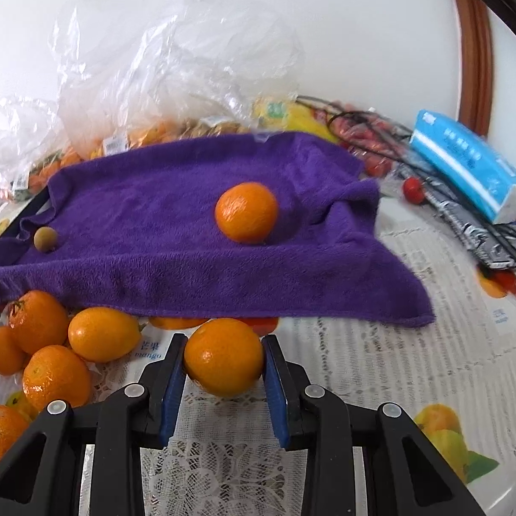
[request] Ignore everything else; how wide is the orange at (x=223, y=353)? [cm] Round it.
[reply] approximately 3 cm
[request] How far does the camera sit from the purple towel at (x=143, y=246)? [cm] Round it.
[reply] approximately 20 cm
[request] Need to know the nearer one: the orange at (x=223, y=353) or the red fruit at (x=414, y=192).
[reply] the orange
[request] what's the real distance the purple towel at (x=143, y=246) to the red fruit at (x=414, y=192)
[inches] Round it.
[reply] approximately 10 in
